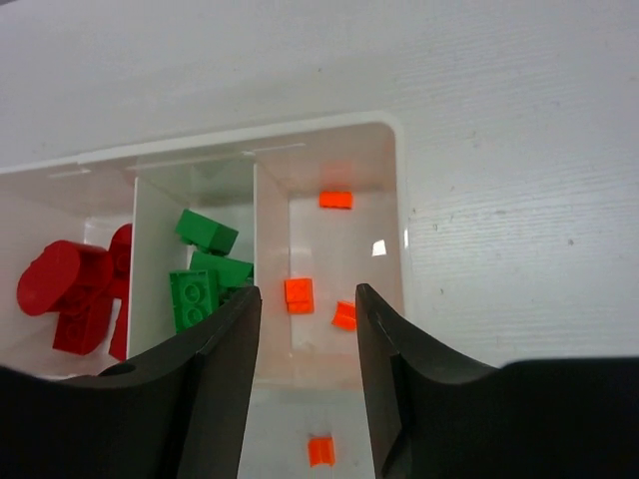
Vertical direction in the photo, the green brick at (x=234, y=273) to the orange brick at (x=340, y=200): up.
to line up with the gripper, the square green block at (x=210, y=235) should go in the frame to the right.
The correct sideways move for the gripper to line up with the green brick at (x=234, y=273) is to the left.
